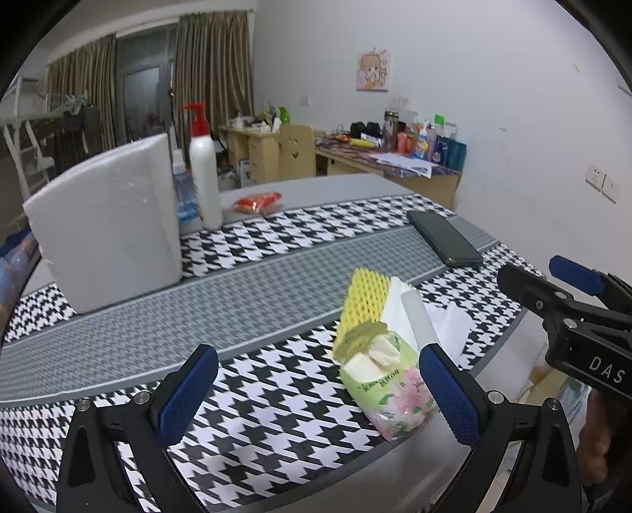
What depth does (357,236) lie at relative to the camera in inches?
13.90

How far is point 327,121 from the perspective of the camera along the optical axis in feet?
5.634

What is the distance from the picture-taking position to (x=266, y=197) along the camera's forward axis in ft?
1.293

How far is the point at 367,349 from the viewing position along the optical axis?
0.163 meters

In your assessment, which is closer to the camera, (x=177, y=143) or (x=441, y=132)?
(x=441, y=132)

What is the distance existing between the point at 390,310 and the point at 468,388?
0.149 metres

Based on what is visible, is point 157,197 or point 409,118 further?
point 409,118

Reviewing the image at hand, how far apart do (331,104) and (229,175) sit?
1228mm

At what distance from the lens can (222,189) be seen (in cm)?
226.3

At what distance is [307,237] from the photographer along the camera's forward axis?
34.4 cm

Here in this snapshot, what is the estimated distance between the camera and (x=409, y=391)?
0.458ft

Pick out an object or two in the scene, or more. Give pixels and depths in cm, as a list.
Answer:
- tissue pack [389,389]: 14.2 cm

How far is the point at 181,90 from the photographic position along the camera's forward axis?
2255mm

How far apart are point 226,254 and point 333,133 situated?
1439 mm

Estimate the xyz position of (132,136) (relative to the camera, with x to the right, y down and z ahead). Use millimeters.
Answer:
(-2722, -2034, 2355)

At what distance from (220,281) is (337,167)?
84.3 cm

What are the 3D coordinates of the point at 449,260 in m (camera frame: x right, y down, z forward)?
(0.181, -0.020, 0.302)

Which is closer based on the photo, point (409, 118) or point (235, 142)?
point (409, 118)
